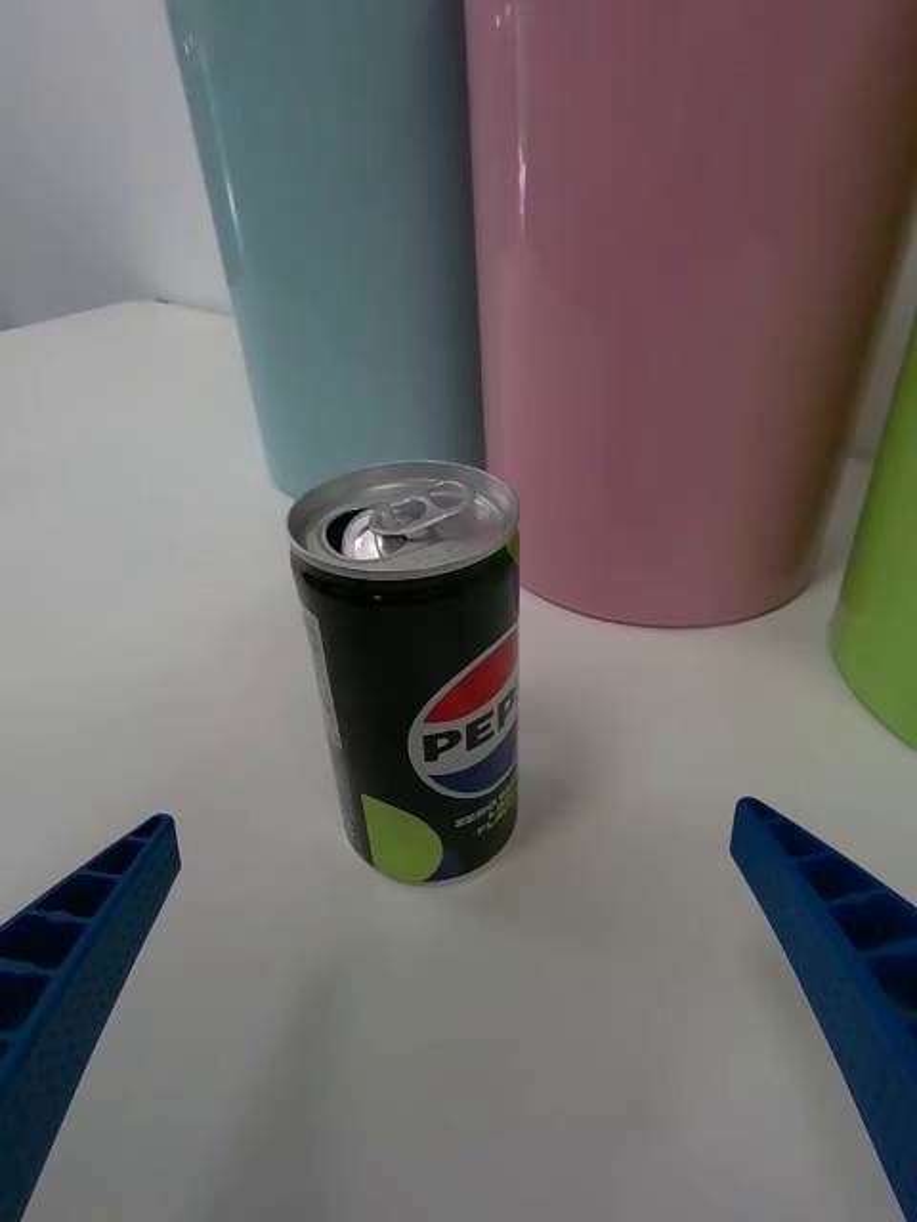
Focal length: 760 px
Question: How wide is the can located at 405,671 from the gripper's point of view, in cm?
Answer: 4.6 cm

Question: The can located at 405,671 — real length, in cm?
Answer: 10.9 cm

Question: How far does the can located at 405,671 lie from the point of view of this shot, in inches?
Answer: 6.2 in

